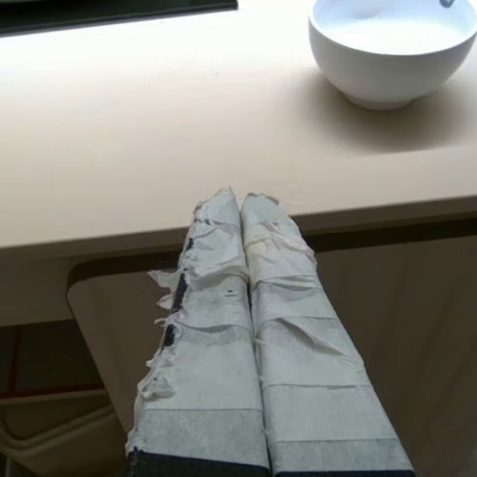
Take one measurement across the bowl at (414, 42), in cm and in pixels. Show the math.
Actual span ≈ 10.1 cm
Endpoints: (310, 42), (473, 42)
Apparent span = 473 - 310 = 163 px
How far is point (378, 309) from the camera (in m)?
0.43
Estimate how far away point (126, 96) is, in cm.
44.8
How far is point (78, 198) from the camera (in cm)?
37.2
